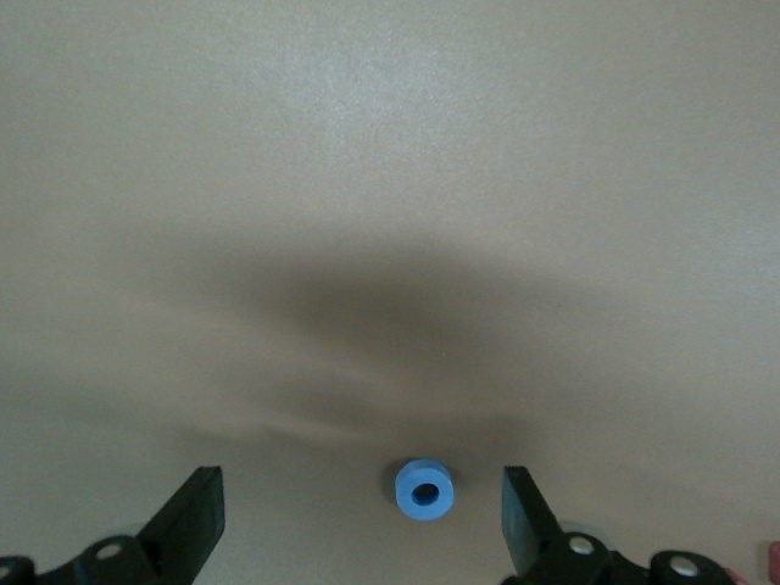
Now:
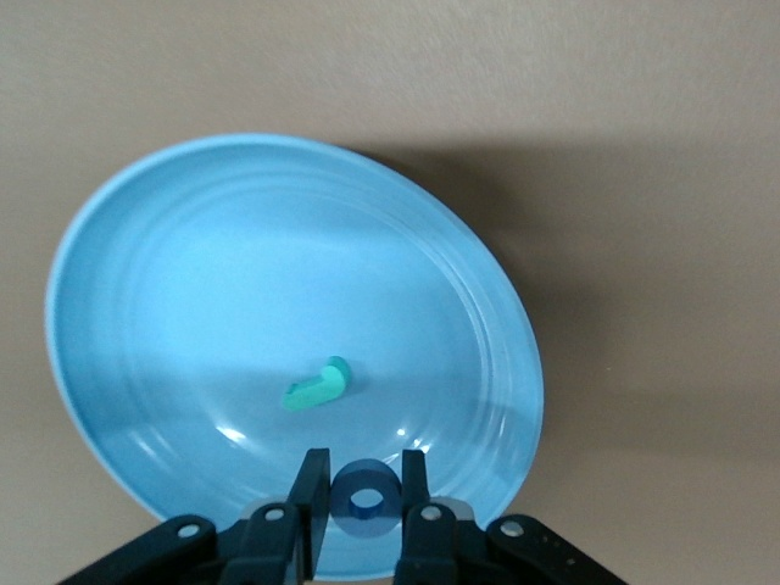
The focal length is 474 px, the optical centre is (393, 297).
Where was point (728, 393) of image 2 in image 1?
[70, 256]
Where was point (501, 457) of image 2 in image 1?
out of view
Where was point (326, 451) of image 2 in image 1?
on the gripper
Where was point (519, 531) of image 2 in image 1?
on the gripper
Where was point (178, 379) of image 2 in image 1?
out of view
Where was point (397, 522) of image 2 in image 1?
on the gripper
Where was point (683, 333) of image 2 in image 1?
[24, 173]
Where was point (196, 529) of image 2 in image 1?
on the gripper
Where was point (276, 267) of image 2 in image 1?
out of view
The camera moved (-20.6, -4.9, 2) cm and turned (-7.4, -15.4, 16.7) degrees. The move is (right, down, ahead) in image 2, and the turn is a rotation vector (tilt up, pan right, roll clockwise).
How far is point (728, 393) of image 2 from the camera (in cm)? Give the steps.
Same point in image 1: (70, 256)
Lens distortion: small
Without the rotation = (70, 256) rotated by (7.4, 15.4, -16.7) degrees = (222, 270)
Disparity in x = 222 − 728 = -506 px
Pixels from centre = 222 − 393 = -171 px
Depth = (focal length × move right − pixels from centre × move ahead) ÷ disparity = (474 × (-20.6) − (-171) × 2) ÷ (-506) = (-9764.4 − (-342)) ÷ (-506) = -9422.4 ÷ (-506) = 18.6 cm
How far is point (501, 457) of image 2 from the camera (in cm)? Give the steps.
Same point in image 1: out of view, so can't triangulate
Depth ≈ 18.7 cm
